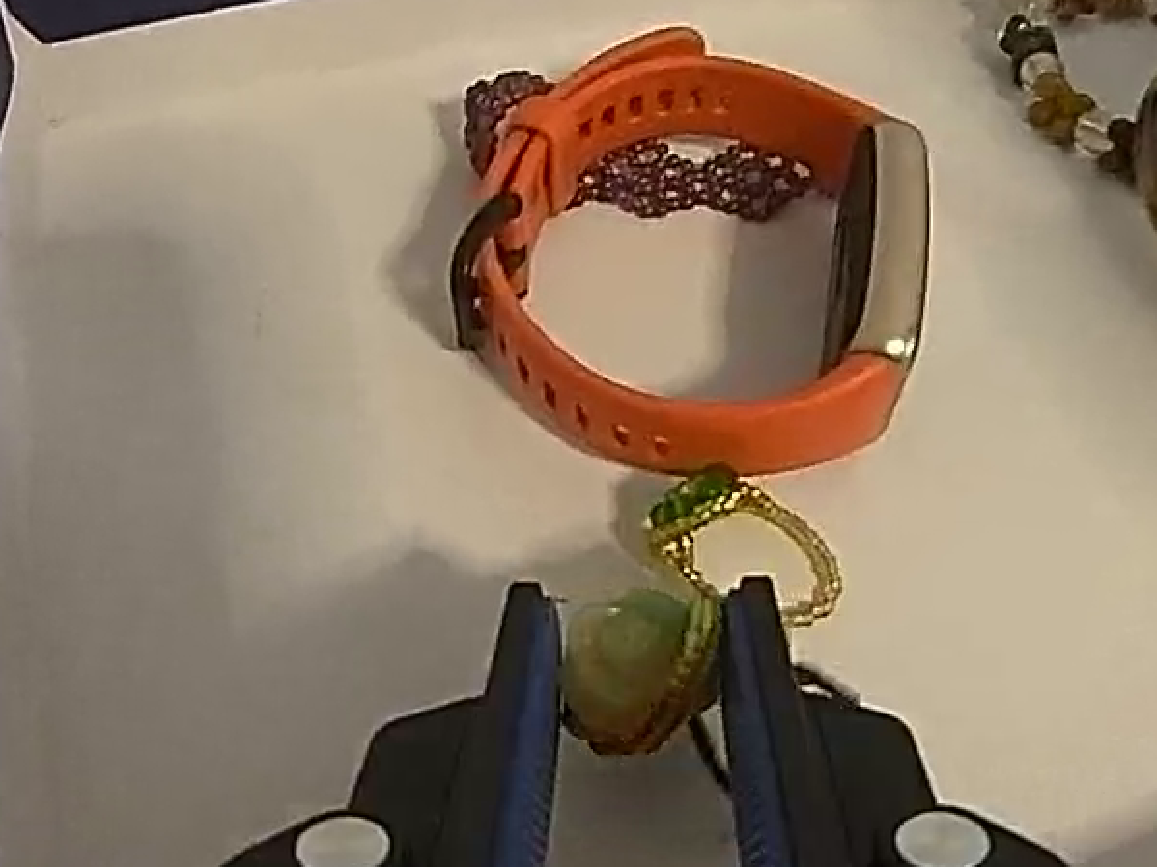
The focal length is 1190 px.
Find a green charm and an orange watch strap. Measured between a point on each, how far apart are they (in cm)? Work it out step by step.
Green charm: pixel (628, 653), depth ≈ 12.2 cm
Orange watch strap: pixel (661, 85), depth ≈ 17.7 cm
Gap across the image ≈ 7.1 cm
Depth gap = 17.7 − 12.2 = 5.5 cm
Total distance = √(gap across the image² + depth gap²) = √(7.1² + 5.5²) = 9.0 cm
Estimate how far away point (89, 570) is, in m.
0.139
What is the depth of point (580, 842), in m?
0.125
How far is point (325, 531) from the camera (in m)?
0.146
